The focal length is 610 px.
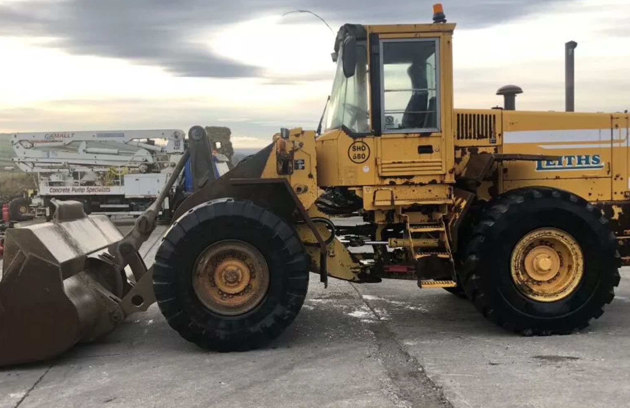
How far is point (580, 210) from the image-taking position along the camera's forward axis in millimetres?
5869

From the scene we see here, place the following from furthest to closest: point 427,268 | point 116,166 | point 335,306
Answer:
point 116,166
point 335,306
point 427,268

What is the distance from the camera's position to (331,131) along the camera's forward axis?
6.56m

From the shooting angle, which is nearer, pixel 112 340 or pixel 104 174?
pixel 112 340

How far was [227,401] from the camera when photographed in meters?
4.32

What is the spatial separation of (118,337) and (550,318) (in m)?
4.25

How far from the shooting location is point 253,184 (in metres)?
6.05

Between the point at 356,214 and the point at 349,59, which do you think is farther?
the point at 356,214

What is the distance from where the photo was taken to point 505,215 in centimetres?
578

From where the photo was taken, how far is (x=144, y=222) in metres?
6.24

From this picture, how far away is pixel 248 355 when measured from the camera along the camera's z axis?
5416mm

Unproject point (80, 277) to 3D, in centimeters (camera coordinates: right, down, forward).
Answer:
(-223, 70, 576)

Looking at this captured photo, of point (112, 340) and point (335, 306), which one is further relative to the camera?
point (335, 306)

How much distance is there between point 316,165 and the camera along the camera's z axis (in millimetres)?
6178

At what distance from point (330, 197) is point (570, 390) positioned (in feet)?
10.7

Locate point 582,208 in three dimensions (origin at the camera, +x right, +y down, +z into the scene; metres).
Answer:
(2.58, 0.04, 5.88)

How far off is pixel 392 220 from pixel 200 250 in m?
2.04

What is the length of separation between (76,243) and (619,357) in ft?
16.8

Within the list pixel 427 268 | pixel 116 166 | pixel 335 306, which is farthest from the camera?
pixel 116 166

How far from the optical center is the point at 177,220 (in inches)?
223

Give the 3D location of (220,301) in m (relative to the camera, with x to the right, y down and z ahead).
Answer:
(-0.88, 0.91, 5.66)

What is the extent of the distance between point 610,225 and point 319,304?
3433 millimetres

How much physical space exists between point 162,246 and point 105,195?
1690 centimetres
